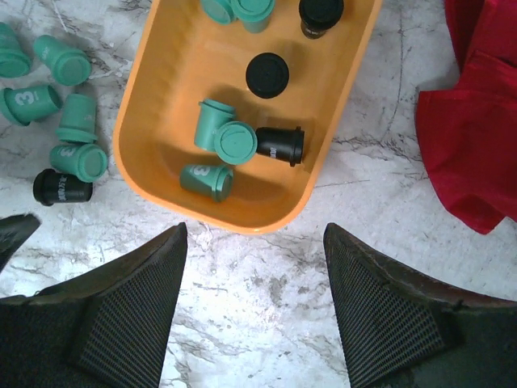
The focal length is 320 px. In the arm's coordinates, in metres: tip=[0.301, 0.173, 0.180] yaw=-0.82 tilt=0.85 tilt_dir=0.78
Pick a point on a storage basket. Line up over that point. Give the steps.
Storage basket: at (242, 217)
Spot straight below the gripper: (260, 212)
Offset right in the picture ≈ -0.015 m
Offset up in the picture ≈ -0.003 m
Picture right, in the arm's axes = (cos(yaw), sin(yaw)) = (cos(-0.82), sin(-0.82)) = (0.682, -0.731)
Picture up, in the arm's axes = (-sin(yaw), cos(yaw)) = (0.731, 0.682)
Move = offset right × picture right + offset up × picture up = -0.015 × (0.682, -0.731) + (-0.003) × (0.731, 0.682) = (-0.012, 0.009) m
New position = tip + move = (0.301, 0.173) + (-0.012, 0.009) = (0.289, 0.182) m
Length of the move = √((-0.012)² + 0.009²) = 0.015 m
Already lined up (within 0.02 m)? 0.015 < 0.02, so yes
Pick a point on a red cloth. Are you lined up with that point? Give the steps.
Red cloth: at (472, 121)
Spot straight below the gripper: (260, 212)
Offset right in the picture ≈ 0.189 m
Offset up in the picture ≈ 0.079 m
Picture right, in the arm's axes = (cos(yaw), sin(yaw)) = (cos(-0.82), sin(-0.82)) = (0.682, -0.731)
Picture up, in the arm's axes = (-sin(yaw), cos(yaw)) = (0.731, 0.682)
Move = offset right × picture right + offset up × picture up = 0.189 × (0.682, -0.731) + 0.079 × (0.731, 0.682) = (0.187, -0.084) m
New position = tip + move = (0.301, 0.173) + (0.187, -0.084) = (0.488, 0.089) m
Length of the move = √(0.187² + (-0.084)²) = 0.205 m
Lined up (within 0.02 m)? 0.205 ≥ 0.02, so no
